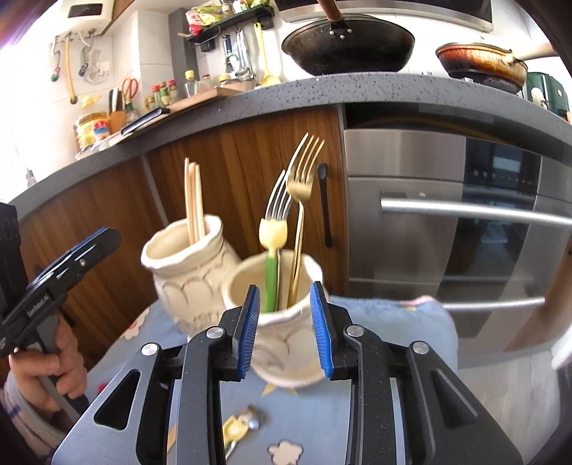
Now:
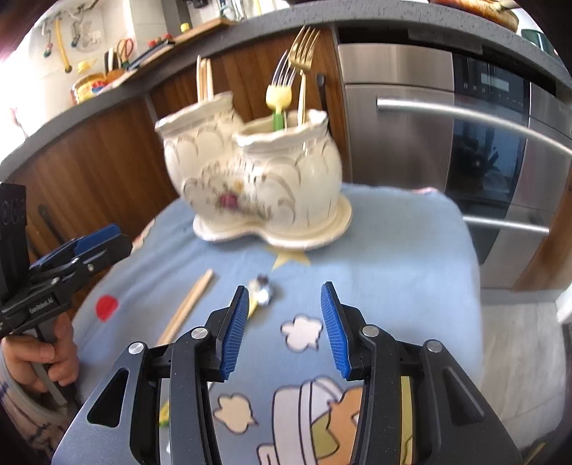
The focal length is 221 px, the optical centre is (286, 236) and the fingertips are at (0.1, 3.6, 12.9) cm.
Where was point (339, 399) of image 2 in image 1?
out of view
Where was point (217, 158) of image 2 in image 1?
[208, 309]
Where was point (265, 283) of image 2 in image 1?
[254, 411]
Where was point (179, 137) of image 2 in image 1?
[167, 282]
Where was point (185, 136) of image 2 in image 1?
[173, 283]
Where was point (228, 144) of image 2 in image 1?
[219, 294]
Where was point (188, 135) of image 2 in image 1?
[176, 284]
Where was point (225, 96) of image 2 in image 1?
[213, 239]
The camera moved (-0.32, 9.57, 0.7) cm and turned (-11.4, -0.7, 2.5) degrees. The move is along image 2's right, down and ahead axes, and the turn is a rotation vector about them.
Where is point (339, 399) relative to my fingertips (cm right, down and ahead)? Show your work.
Match in image 1: out of view, so can't triangulate
Depth ≈ 11.0 cm
Right of the camera ≈ 3.4 cm
Down from the camera ≈ 10.4 cm
Offset = (right, down, depth) - fingertips = (3.4, 10.4, 11.0) - (0.1, 3.6, 12.9) = (3.3, 6.8, -1.9) cm
Would the fingertips close on that exact spot? no
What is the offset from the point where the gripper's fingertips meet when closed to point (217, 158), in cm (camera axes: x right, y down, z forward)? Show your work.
Match in image 1: (208, 309)
Lens distortion: too large to triangulate
Depth ≈ 17.5 cm
Right of the camera ≈ -5.9 cm
Down from the camera ≈ -6.7 cm
Offset = (right, down, depth) - fingertips = (-5.9, -6.7, 17.5) - (0.1, 3.6, 12.9) = (-6.0, -10.3, 4.6) cm
Would the fingertips close on that exact spot? no
